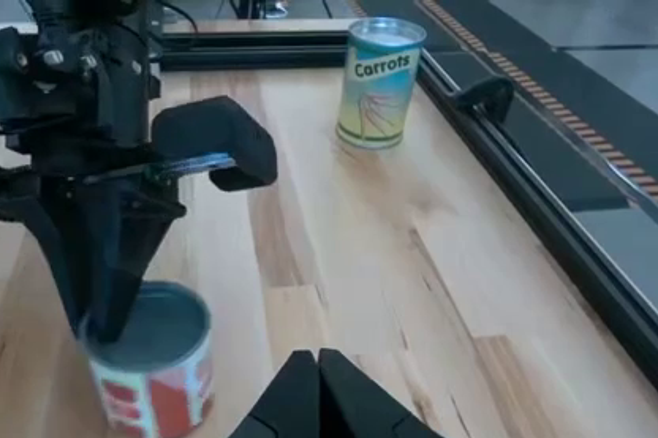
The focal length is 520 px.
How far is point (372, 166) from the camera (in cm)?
47.7
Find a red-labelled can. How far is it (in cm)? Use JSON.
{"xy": [149, 366], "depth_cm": 23.9}
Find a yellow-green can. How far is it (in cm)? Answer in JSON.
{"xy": [385, 38], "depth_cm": 44.4}
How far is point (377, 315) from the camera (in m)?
0.341
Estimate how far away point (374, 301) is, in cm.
35.2
